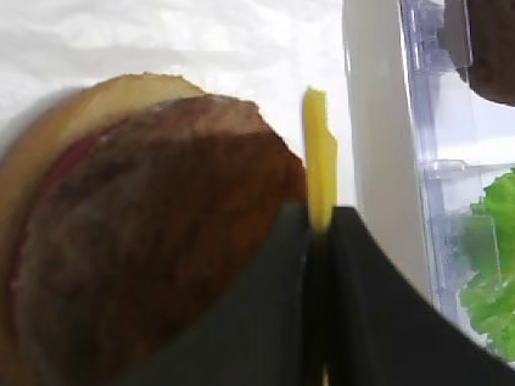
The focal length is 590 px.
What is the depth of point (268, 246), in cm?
9.7
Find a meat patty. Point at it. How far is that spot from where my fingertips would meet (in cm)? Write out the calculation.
Where the fingertips would meet: pixel (322, 248), depth: about 12.1 cm
Meat patty: pixel (146, 230), depth: about 13.2 cm
Forward = object depth - fingertip depth = 13.2 - 12.1 = 1.1 cm
Right of the fingertips: about -3.9 cm
Down from the fingertips: about -0.2 cm
Distance = sqrt(forward^2 + right^2 + down^2) = sqrt(1.1^2 + (-3.9)^2 + (-0.2)^2) = 4.1 cm
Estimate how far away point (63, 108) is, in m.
0.153
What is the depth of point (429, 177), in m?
0.309
